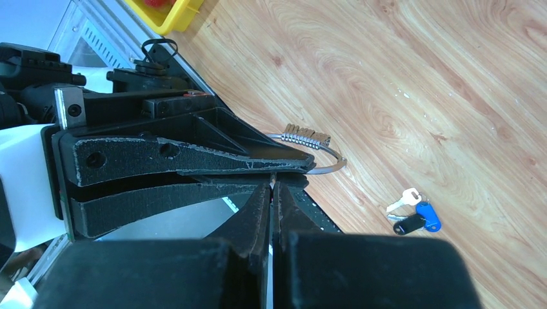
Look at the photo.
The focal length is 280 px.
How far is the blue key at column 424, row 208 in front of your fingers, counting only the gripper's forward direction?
115 millimeters

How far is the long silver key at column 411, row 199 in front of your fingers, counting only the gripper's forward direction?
129 millimeters

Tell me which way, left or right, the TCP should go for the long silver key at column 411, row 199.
Right

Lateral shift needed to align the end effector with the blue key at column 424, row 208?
233 millimeters to the right

